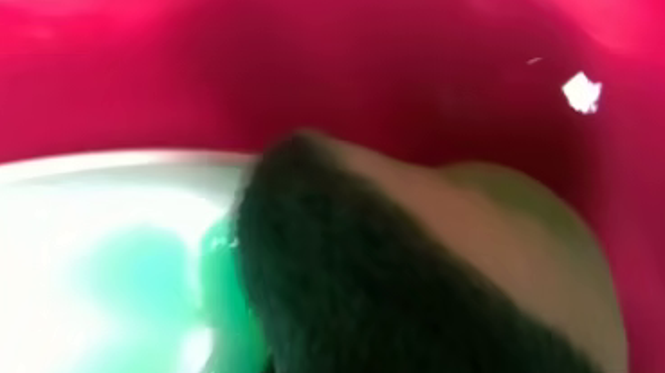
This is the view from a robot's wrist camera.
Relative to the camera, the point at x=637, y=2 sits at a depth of 0.116 meters.
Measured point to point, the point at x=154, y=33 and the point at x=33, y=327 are 0.047 meters apart.
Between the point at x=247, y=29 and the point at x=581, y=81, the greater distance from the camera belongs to the point at x=581, y=81.
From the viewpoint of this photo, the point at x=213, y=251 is 0.091 meters away.
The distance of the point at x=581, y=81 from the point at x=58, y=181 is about 0.096 meters.
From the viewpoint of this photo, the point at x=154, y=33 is 0.085 meters away.
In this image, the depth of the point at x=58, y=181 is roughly 0.083 meters.
